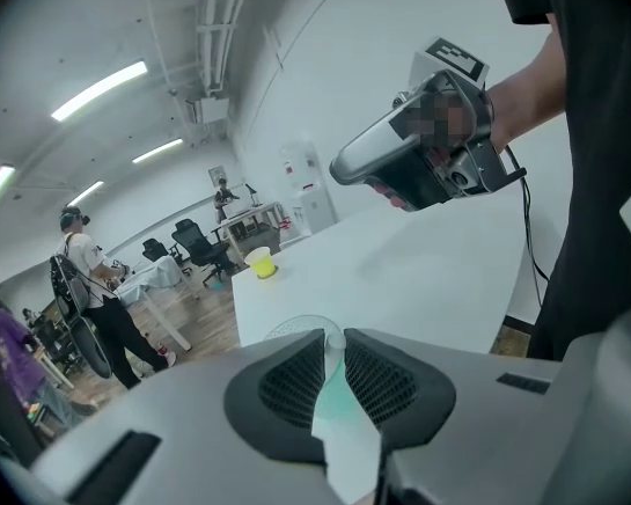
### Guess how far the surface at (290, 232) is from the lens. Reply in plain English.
From the viewpoint of this photo, the surface at (290, 232) is 2.10 m away.

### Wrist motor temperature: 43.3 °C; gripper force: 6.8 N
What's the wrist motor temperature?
43.3 °C

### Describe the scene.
A gripper with two dark textured fingers reaches over a white table in a bright room with long ceiling lights. On the right, someone in dark clothing holds a handheld device with a black-and-white marker on it. In the background are other people, desks and black office chairs.

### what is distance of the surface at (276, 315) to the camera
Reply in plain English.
The surface at (276, 315) has a depth from the camera of 0.33 m.

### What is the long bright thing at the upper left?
A ceiling light

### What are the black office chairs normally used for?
Sitting at a desk

